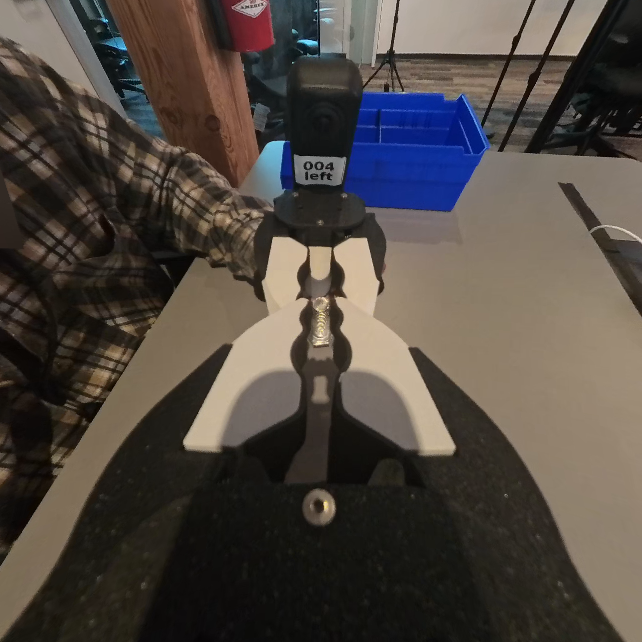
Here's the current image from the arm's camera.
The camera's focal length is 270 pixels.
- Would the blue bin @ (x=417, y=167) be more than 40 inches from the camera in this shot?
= No.
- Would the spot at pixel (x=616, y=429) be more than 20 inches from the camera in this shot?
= No.
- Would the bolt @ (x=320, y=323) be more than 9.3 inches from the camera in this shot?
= No.
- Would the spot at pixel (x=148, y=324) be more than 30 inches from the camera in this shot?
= No.
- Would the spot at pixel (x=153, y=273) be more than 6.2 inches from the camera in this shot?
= Yes.
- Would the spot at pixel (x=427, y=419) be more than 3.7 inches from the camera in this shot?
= No.
